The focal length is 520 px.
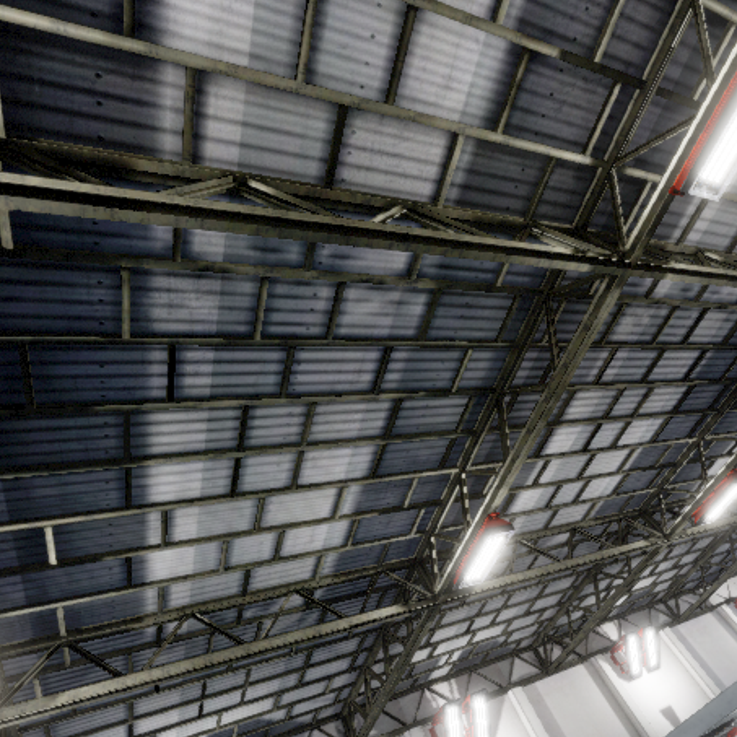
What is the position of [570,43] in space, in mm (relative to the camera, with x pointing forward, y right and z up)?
(5778, 2239, 3584)

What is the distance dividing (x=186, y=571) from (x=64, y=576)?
1.76 meters

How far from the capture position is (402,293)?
698 centimetres

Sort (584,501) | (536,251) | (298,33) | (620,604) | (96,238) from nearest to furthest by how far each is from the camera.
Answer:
(298,33)
(96,238)
(536,251)
(584,501)
(620,604)

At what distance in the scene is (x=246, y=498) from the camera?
26.7ft

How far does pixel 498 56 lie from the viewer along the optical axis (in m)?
5.58

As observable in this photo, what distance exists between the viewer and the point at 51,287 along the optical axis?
5358 millimetres

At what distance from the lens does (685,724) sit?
33.9ft

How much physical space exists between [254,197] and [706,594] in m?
23.7

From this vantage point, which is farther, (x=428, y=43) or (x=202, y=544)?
(x=202, y=544)

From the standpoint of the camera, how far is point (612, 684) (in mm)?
17889

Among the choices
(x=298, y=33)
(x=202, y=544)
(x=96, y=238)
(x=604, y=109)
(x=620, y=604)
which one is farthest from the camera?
(x=620, y=604)

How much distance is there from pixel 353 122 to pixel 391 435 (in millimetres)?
4846

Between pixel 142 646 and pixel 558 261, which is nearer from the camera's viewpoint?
pixel 558 261

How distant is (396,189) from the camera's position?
239 inches

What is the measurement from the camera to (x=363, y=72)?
5.21 m

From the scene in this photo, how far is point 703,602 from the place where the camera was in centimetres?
2039

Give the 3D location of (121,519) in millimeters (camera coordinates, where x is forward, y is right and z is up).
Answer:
(7537, -3510, -2169)

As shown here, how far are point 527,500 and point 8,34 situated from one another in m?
11.4

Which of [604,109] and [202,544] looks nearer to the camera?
[604,109]

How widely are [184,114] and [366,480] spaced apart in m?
6.14

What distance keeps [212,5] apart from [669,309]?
8.66 m

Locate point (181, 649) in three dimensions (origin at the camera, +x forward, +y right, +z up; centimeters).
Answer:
(1013, -362, -549)
